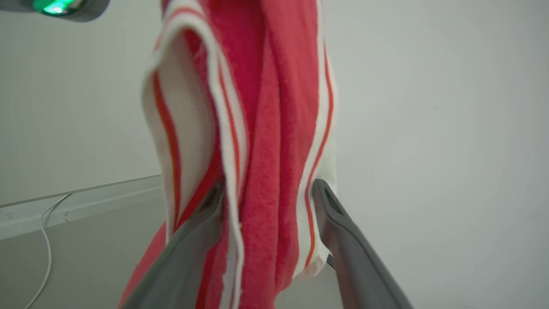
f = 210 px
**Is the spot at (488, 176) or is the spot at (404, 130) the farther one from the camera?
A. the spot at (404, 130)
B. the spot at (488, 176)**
A

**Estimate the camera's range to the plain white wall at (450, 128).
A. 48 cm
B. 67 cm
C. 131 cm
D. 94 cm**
A

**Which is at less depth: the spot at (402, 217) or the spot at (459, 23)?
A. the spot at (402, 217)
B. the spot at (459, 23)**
B

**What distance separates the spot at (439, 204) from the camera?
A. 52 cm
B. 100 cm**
A

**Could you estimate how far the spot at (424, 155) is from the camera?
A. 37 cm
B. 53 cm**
B

